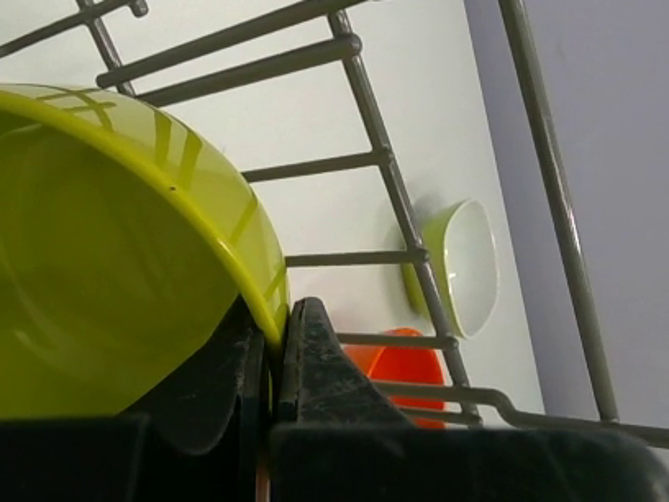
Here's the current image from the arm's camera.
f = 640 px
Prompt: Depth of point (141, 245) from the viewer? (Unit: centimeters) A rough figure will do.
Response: I'd estimate 16 centimeters.

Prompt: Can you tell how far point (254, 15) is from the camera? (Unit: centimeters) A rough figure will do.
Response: The camera is 36 centimeters from point (254, 15).

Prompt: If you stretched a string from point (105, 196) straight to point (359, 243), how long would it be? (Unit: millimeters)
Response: They're about 308 millimeters apart.

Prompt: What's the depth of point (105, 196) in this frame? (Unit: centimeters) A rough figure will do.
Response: Close to 16 centimeters.

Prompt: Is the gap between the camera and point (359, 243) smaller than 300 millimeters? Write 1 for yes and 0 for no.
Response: 0

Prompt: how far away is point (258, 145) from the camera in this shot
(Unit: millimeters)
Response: It's roughly 364 millimeters from the lens.

